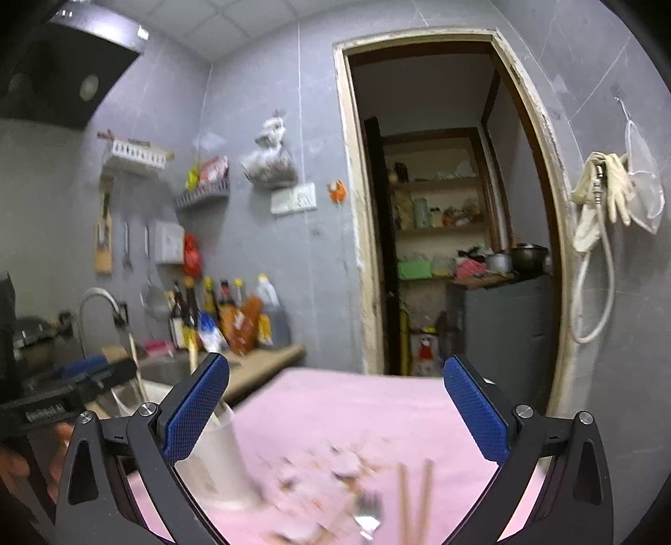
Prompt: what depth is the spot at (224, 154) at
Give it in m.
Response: Roughly 0.972 m.

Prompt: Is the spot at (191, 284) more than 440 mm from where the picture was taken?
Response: yes

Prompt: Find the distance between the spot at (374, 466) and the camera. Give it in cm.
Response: Somewhere near 26.2 cm.

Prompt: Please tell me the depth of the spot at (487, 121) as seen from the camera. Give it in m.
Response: Its depth is about 1.424 m.

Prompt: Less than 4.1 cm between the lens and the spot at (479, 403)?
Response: no

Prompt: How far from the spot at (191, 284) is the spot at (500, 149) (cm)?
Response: Somewhere around 197.2 cm.

